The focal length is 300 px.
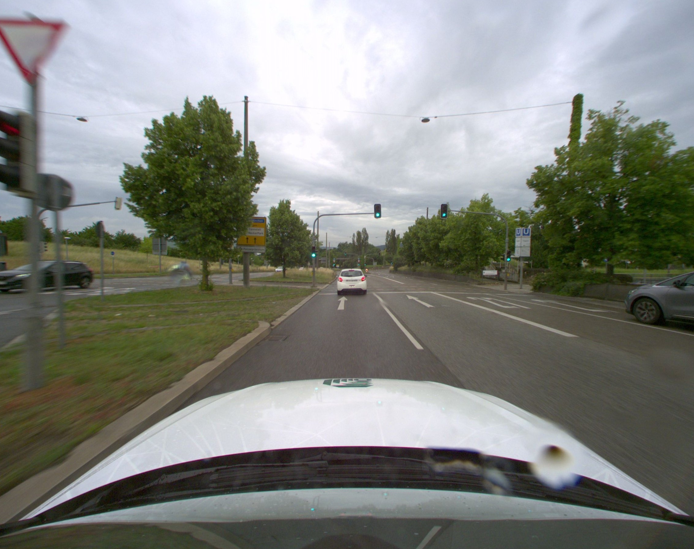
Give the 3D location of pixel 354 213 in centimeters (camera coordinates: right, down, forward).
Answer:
(54, -456, 2240)

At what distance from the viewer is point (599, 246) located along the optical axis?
1706cm

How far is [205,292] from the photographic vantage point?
14255mm

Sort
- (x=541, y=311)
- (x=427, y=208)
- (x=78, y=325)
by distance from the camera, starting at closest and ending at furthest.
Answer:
(x=78, y=325) < (x=541, y=311) < (x=427, y=208)

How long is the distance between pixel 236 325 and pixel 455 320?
5.65 metres

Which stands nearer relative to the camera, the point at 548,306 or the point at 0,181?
the point at 0,181

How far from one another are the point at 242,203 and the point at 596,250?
1928 cm

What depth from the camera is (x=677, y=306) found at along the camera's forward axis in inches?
301

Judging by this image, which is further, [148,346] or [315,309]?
[315,309]

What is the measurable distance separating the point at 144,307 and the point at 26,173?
7996 millimetres

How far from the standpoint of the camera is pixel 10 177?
121 inches

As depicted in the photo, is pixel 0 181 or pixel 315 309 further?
pixel 315 309

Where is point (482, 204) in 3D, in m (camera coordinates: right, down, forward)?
(13.41, -6.87, 29.26)

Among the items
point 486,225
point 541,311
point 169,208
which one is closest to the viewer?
point 541,311

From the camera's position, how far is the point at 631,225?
1368cm

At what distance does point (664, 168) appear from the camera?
12038mm

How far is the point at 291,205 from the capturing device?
32524 millimetres

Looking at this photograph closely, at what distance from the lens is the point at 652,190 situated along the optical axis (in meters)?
12.2

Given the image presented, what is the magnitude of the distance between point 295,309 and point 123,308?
18.2 feet

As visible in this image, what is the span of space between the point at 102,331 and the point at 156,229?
8.43 metres

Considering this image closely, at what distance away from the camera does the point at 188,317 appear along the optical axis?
8.20 meters

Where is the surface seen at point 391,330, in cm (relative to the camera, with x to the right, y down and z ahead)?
(104, 129, 703)

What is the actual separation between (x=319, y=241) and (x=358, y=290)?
34965 millimetres
